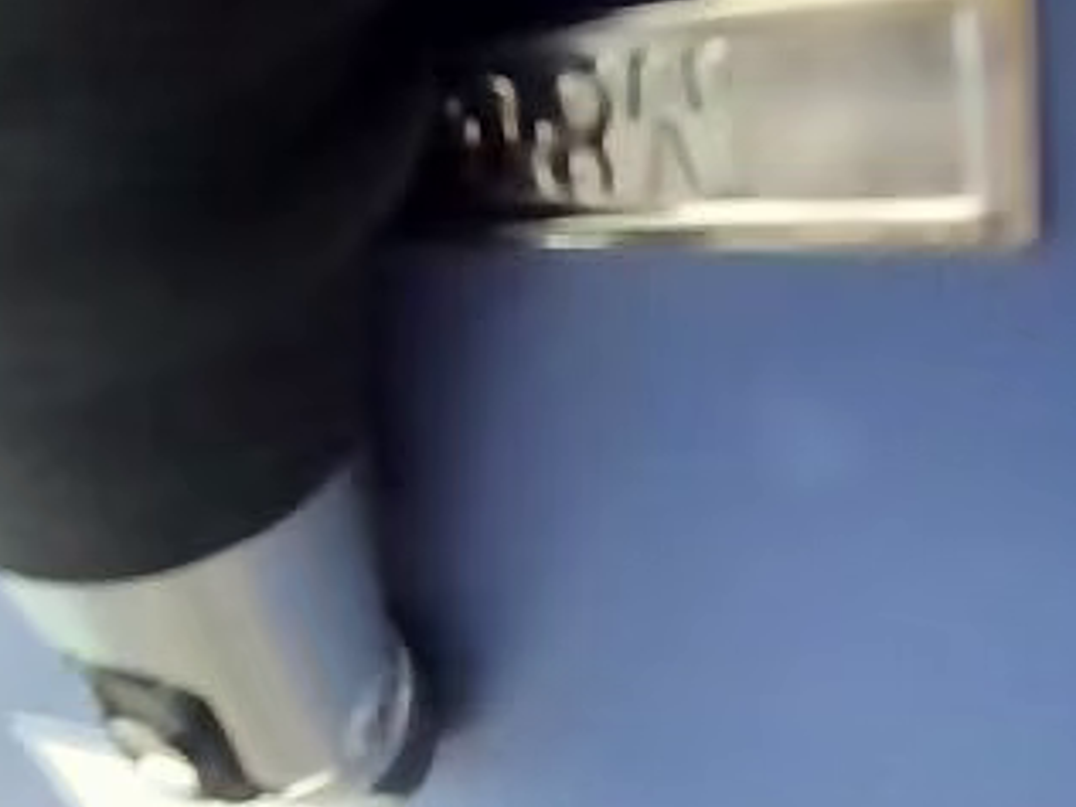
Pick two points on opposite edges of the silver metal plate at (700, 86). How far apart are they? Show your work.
Actual size ≈ 3.8 cm
Opposite edges: (444, 86), (1033, 86)
Size in pixels = 1033 - 444 = 589 px
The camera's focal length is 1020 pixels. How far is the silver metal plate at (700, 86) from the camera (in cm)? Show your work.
Distance = focal length × actual size / size in pixels = 1020 × 3.8 / 589 = 6.6 cm
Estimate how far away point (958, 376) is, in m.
0.065
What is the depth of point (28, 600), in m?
0.085
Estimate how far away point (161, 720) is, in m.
0.091
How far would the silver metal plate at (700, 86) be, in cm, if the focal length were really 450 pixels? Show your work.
Distance = focal length × actual size / size in pixels = 450 × 3.8 / 589 = 2.9 cm
